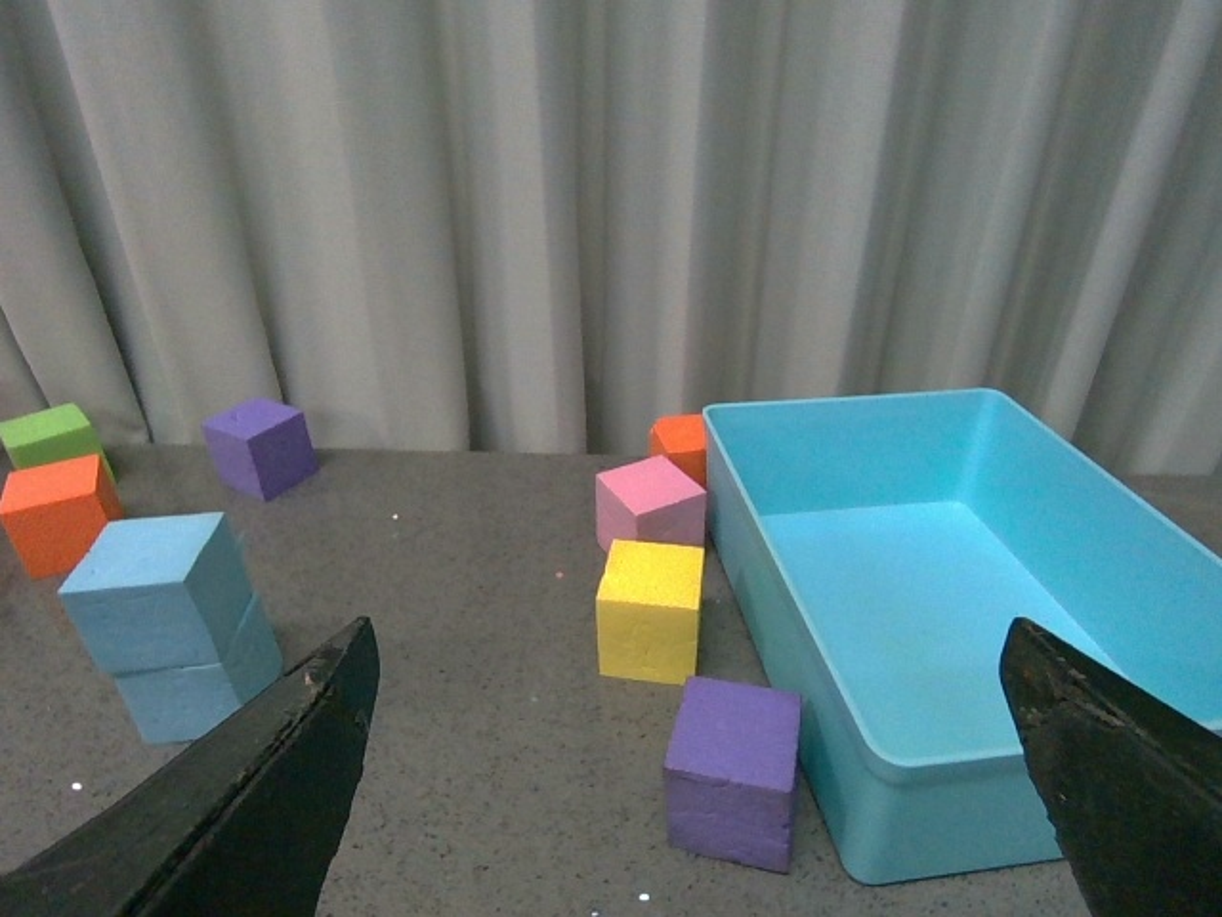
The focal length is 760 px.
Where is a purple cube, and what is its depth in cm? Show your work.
Pixel: (732, 768)
Edges: (724, 861), (736, 683)
Apparent span = sqrt((736 - 724)**2 + (861 - 683)**2) = 178 px
True span ~ 8.3 cm
Distance from the camera = focal length * true span / apparent span = 760 * 8.3 / 178 = 35.4 cm
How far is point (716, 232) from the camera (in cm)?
65.0
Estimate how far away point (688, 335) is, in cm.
67.6
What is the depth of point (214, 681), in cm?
40.5
